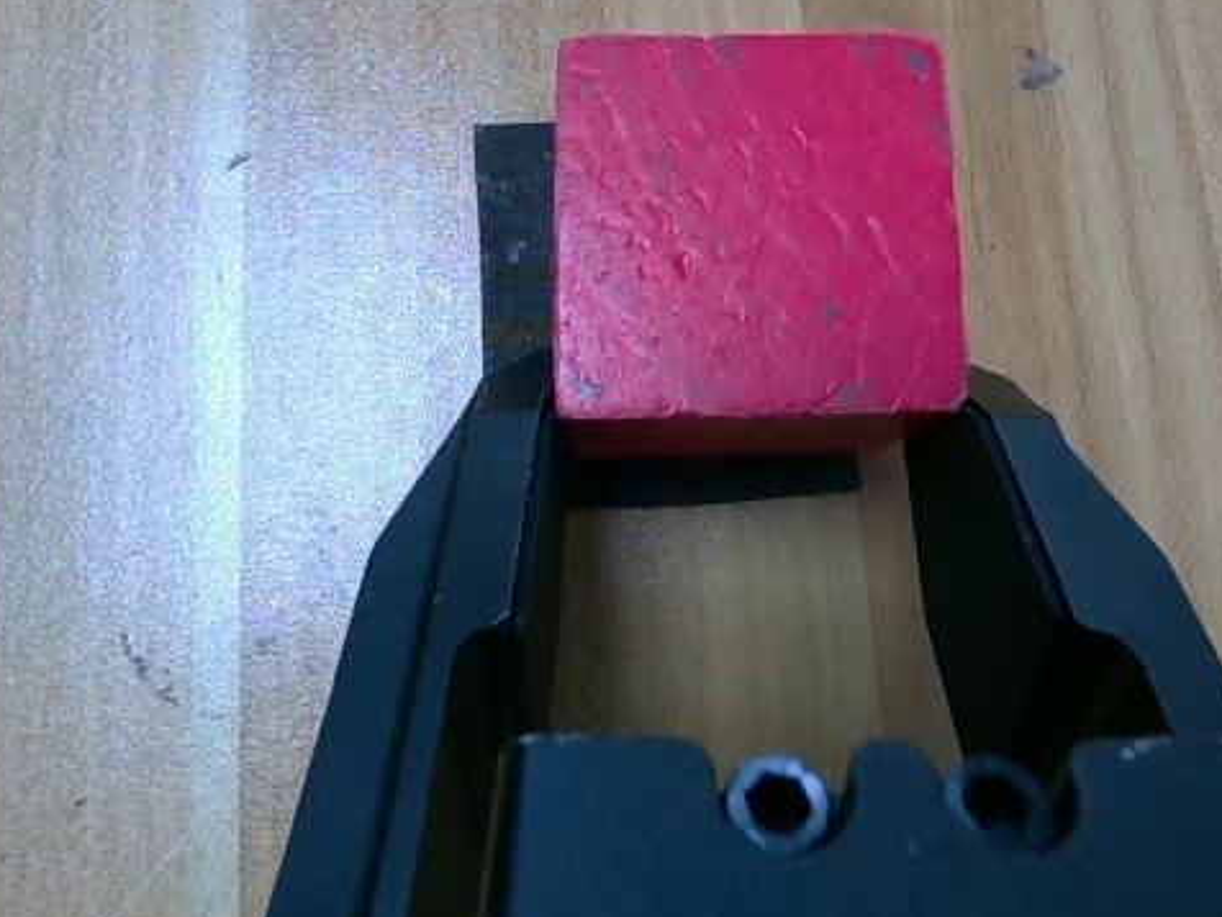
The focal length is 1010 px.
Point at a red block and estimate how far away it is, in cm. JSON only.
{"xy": [761, 299], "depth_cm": 9.7}
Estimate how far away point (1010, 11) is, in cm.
15.3
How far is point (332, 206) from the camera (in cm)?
13.8
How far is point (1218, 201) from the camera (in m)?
0.148
